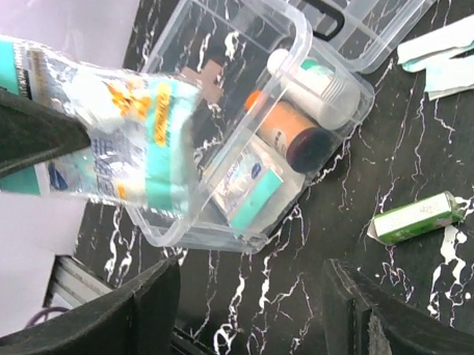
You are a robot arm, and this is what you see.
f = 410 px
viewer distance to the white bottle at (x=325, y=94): 32.5 centimetres
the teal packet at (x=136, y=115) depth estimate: 17.2 centimetres
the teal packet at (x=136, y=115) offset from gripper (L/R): Left by 4.8 centimetres
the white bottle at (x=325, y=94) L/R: Right
